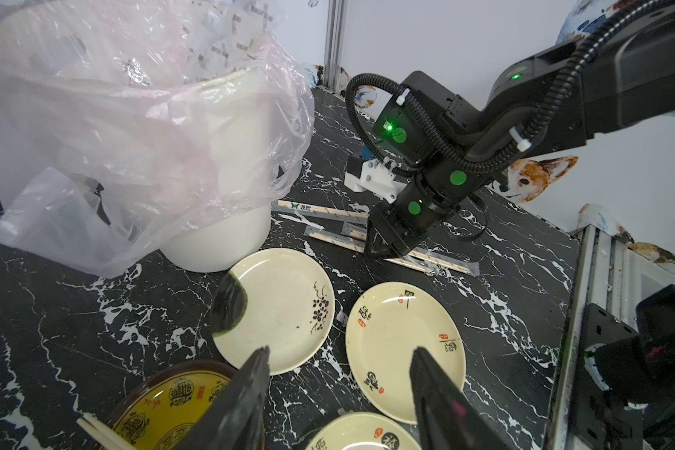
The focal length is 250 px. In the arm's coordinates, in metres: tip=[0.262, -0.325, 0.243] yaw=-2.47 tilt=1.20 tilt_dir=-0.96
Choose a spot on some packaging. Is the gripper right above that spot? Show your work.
Packaging: pixel (118, 140)
Spot straight below the gripper: (308, 424)
Error right in the image: about -0.146 m
Error up in the image: about 0.121 m
Image right, in the arm's axes = (cos(yaw), sin(yaw)) = (cos(-2.47), sin(-2.47)) = (-0.783, -0.622)
Image up, in the arm's axes = (-sin(yaw), cos(yaw)) = (0.622, -0.783)
Move = error right * image right + error up * image up = -0.146 * (-0.783, -0.622) + 0.121 * (0.622, -0.783) = (0.190, -0.004) m
New position = tip + move = (0.262, -0.325) + (0.190, -0.004) = (0.452, -0.329) m
Distance to move = sqrt(0.190^2 + (-0.004)^2) = 0.190 m
Lined up (within 0.02 m)? 0.190 >= 0.02, so no
